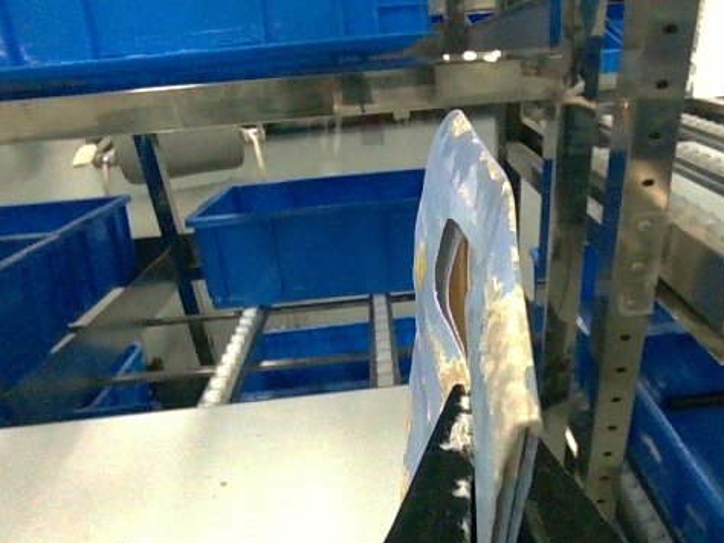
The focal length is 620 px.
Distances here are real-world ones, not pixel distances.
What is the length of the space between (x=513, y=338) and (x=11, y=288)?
0.97 meters

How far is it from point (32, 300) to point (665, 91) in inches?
35.34

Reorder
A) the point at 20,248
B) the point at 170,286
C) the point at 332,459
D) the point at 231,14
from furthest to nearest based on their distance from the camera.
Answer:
1. the point at 170,286
2. the point at 20,248
3. the point at 332,459
4. the point at 231,14

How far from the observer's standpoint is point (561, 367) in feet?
2.25

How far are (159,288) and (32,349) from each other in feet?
1.06

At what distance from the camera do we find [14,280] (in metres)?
0.91

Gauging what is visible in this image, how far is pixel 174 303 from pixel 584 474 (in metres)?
0.95

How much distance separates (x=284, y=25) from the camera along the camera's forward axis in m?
0.49

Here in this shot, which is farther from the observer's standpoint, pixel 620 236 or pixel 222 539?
pixel 620 236

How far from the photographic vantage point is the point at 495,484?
7.2 centimetres

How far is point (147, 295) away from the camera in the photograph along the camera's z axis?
118.9 centimetres

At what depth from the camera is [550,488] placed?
70mm

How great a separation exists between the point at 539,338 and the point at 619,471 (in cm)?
28.2

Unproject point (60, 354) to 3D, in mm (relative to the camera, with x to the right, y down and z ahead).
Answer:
(-408, 113, 880)

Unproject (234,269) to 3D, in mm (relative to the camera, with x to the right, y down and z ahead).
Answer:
(-213, -3, 1073)

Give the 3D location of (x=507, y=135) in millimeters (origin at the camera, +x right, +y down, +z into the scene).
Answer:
(282, -263, 1168)

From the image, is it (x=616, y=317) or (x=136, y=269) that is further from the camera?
(x=136, y=269)

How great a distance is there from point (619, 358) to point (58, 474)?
0.61 meters

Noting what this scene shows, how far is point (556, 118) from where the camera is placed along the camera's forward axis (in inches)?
21.35

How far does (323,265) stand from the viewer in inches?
42.21

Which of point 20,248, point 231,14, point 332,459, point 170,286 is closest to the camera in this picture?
point 231,14

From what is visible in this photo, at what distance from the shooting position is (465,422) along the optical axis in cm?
8.0

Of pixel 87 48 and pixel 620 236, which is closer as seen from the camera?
pixel 87 48
